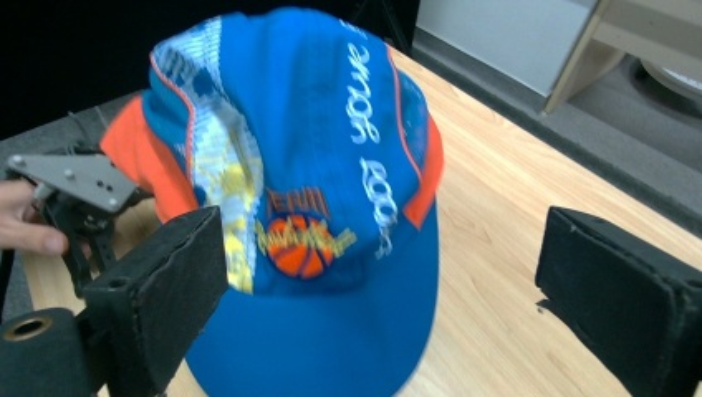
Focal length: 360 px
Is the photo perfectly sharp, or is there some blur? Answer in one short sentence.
The photo is somewhat blurry.
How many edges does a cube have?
Twelve edges
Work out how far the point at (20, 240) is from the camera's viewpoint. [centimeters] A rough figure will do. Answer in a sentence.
By my estimate, the point at (20, 240) is 28 cm from the camera.
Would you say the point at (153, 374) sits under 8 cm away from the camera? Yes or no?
Yes
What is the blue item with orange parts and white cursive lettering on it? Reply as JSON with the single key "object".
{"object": "cap"}
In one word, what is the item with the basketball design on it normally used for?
Headwear
